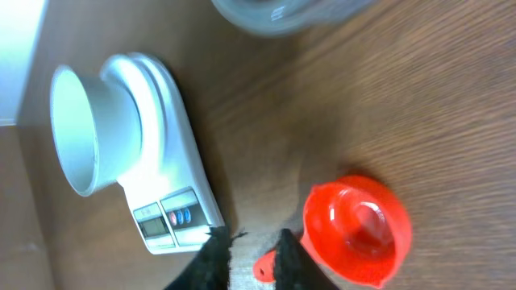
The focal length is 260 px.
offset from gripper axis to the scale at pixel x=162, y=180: left 9.8 centimetres and down 7.6 centimetres
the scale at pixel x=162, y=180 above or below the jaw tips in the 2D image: above
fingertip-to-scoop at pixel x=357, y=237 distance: 9.9 centimetres
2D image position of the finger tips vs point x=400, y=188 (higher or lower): lower
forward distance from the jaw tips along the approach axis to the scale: 15.9 centimetres
